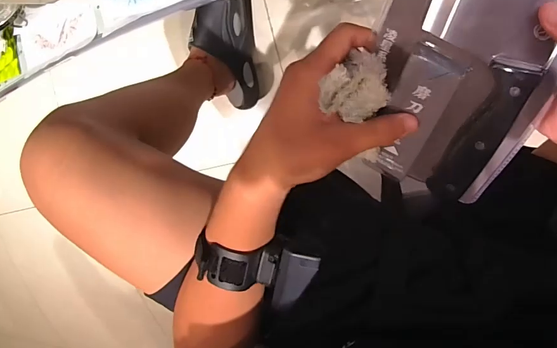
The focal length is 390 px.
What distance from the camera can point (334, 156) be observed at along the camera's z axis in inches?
9.45

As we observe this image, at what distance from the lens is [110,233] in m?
0.308

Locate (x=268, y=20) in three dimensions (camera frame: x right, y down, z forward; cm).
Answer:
(-2.7, -28.9, 70.4)

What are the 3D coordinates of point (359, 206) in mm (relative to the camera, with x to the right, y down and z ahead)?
(85, 35, 409)

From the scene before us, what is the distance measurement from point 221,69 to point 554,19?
57.2 centimetres

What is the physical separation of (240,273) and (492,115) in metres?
0.206

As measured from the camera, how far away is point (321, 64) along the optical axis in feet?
0.786

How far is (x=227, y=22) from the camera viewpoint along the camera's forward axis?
0.637 metres

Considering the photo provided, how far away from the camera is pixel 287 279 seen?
0.297 meters

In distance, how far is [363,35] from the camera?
0.796 ft

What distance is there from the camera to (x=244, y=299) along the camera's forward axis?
11.93 inches

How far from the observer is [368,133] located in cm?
23.6

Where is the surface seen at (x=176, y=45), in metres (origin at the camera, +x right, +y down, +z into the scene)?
(-0.221, -0.258, 0.767)

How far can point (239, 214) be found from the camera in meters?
0.266
